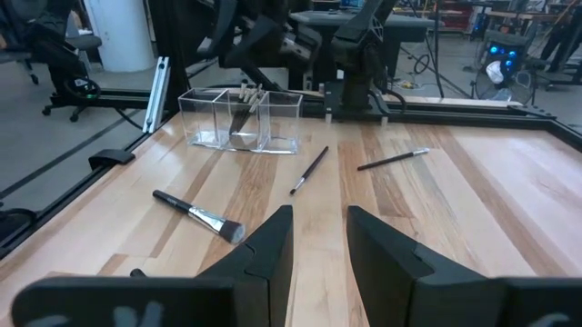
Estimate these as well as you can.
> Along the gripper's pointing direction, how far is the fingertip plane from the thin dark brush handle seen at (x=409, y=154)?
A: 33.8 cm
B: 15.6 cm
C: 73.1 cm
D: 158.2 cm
A
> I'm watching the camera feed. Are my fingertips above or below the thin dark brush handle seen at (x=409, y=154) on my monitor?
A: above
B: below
B
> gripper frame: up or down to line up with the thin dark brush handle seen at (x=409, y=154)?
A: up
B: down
B
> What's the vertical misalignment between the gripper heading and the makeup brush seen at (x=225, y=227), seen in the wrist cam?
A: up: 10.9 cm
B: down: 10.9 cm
B
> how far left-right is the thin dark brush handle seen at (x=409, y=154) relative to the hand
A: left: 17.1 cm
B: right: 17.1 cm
B
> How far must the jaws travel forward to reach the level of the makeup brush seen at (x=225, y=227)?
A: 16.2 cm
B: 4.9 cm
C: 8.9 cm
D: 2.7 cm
A
